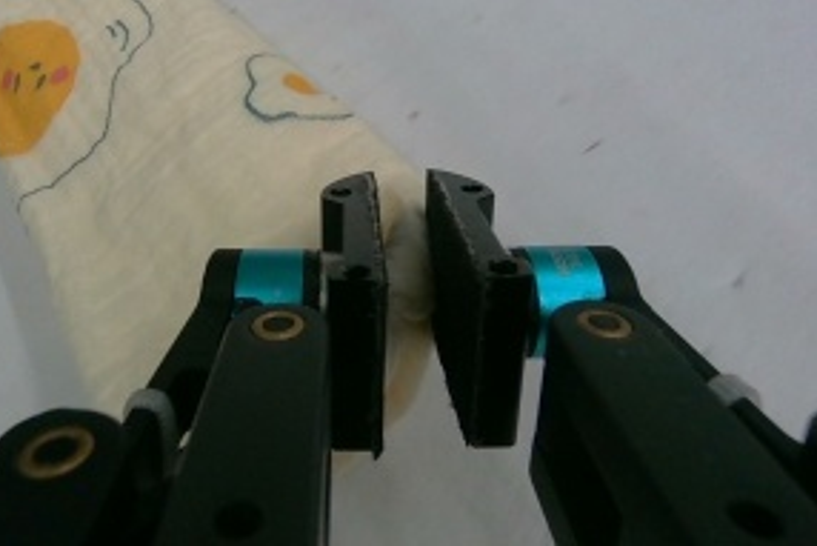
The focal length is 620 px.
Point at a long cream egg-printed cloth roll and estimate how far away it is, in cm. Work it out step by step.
Location: (169, 141)
Opposite edges: (13, 189), (297, 69)
Size in the image = √((297 - 13)² + (189 - 69)²) = 308 px
Actual size ≈ 8.3 cm
Distance from the camera = focal length · actual size / size in the image = 620 · 8.3 / 308 = 16.7 cm
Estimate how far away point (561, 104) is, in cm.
15.2
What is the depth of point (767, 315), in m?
0.125
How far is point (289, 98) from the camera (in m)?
0.161
